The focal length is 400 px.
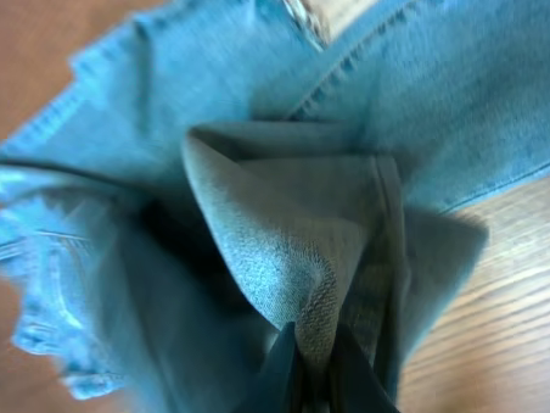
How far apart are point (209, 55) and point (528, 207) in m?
0.23

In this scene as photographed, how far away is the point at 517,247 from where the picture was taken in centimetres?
25.0

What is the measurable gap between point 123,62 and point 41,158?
0.451 ft

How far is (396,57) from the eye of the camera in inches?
8.78

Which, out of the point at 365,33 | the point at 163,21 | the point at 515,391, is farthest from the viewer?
the point at 515,391

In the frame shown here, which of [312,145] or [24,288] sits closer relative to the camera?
[312,145]

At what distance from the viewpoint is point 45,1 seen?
0.959 feet

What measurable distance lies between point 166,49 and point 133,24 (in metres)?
0.03

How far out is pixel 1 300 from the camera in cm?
51.0

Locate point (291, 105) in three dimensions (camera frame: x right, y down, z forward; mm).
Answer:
(12, -67, 261)

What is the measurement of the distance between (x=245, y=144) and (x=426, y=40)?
0.13 m

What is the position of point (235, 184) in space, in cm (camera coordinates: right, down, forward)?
(-2.0, -1.2, 21.0)

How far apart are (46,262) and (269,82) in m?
0.31

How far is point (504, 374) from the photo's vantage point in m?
0.30

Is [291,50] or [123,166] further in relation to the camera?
[123,166]

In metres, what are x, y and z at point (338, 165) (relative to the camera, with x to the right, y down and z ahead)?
(0.043, -0.028, 0.261)

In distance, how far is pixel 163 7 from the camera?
0.26 meters

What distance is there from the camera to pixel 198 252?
1.119 feet

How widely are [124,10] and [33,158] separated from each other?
0.17m

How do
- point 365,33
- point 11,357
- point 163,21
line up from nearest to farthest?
1. point 365,33
2. point 163,21
3. point 11,357

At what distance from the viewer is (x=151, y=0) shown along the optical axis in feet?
0.86

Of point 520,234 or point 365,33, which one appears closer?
point 365,33

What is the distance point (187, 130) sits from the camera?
29.4 centimetres
